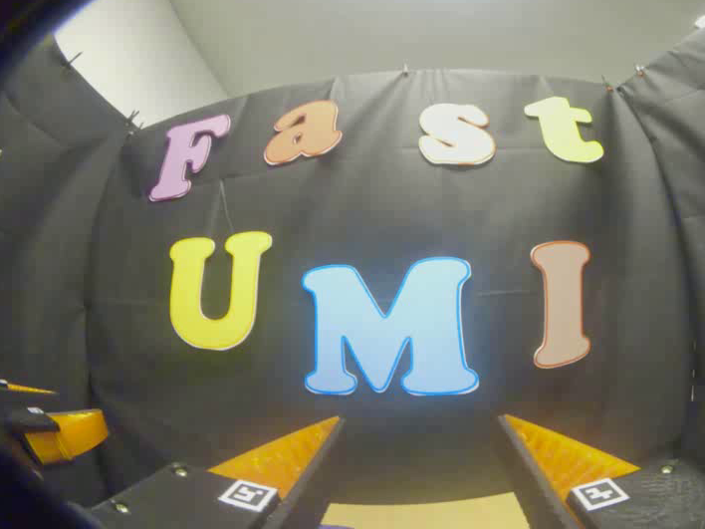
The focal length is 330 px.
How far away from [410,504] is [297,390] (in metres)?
0.415

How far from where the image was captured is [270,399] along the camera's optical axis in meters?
0.652

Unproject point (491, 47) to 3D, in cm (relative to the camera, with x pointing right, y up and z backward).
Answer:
(57.5, 120.9, -109.6)

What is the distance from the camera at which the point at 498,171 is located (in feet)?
2.339

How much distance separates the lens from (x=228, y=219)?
0.784 m

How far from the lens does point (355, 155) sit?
805mm

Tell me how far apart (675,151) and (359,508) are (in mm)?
1394

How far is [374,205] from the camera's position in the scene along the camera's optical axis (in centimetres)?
74.1

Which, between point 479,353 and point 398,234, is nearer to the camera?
point 479,353

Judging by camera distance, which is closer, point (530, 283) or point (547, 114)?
point (530, 283)

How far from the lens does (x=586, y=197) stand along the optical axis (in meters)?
0.652

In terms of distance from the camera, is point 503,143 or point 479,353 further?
point 503,143

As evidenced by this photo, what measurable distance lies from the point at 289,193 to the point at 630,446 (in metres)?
1.163

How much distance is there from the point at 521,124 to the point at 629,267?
559 millimetres

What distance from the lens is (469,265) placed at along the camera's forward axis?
0.653 meters

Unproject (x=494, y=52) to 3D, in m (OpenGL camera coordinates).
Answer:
(0.600, 1.195, -1.119)

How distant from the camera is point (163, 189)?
0.815 meters

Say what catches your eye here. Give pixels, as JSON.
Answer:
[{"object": "table", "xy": [446, 520]}]
